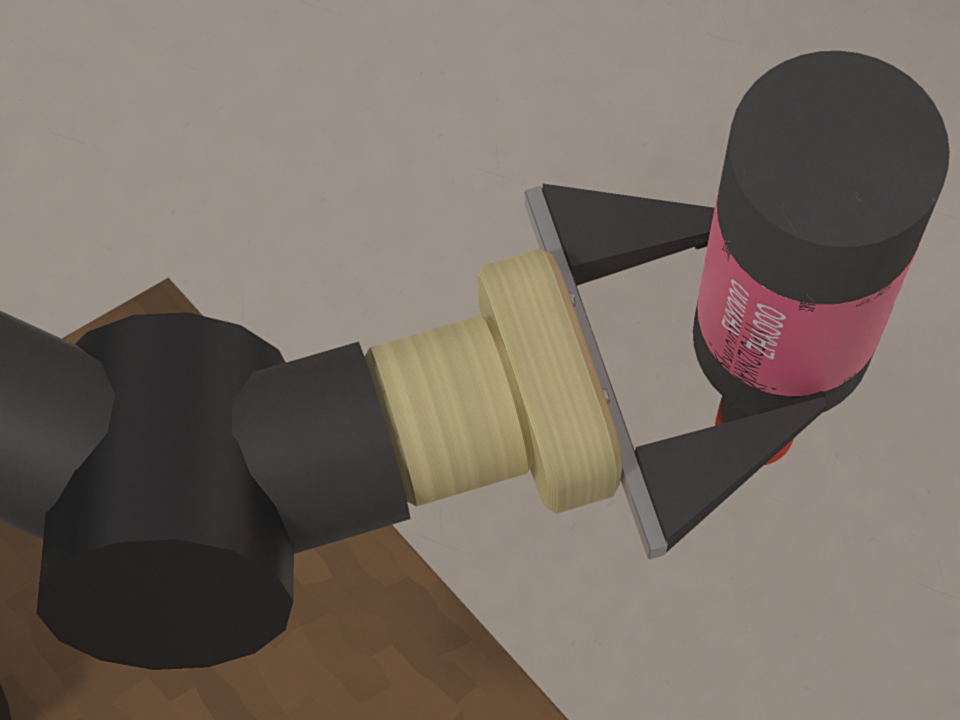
estimated width of the bottle (m): 0.058
